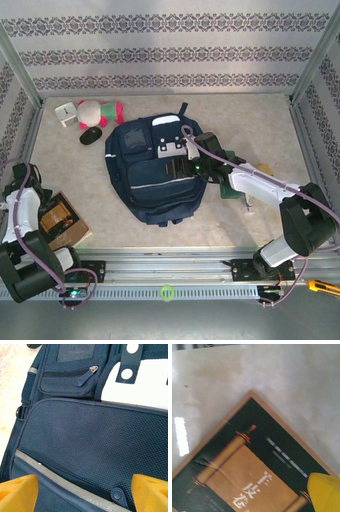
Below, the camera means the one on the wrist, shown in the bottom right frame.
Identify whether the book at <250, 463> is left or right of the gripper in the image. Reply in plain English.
The lateral correction needed for the book at <250, 463> is to the right.

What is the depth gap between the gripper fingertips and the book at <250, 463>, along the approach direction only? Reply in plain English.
Moving straight along its axis, the tool tip reaches the level of the book at <250, 463> after 4.1 cm.

